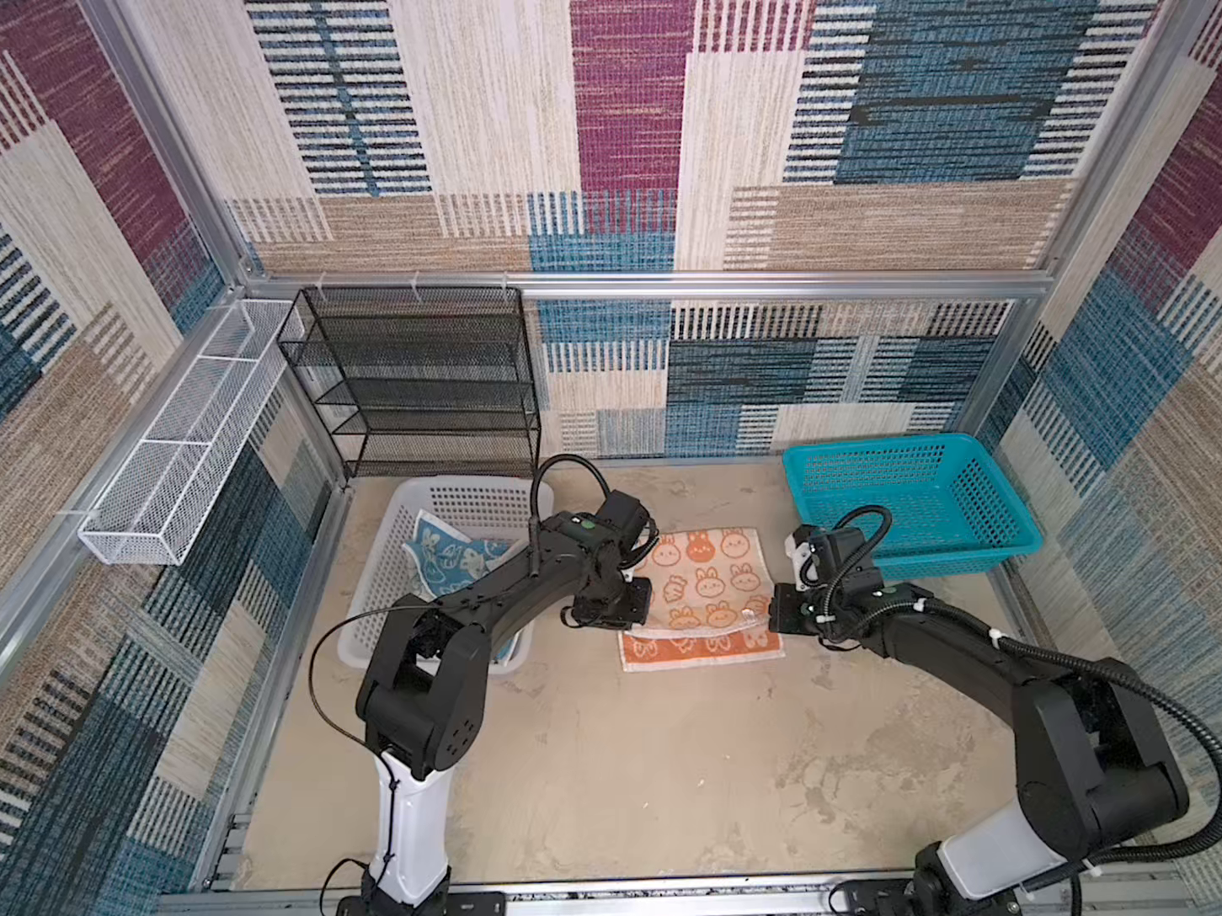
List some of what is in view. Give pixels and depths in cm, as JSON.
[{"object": "black wire shelf rack", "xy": [412, 380], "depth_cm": 112.3}, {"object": "white wire mesh tray", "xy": [240, 357], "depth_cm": 90.4}]
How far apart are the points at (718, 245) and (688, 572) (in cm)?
50.5
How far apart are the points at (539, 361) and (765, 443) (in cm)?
46.5
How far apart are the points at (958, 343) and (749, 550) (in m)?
0.497
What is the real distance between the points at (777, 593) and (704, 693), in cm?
21.4
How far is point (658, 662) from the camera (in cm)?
96.7
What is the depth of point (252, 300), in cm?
94.2
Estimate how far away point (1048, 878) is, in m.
0.555
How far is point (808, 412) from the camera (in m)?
1.195
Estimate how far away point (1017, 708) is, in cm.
48.0
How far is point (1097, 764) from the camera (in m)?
0.457
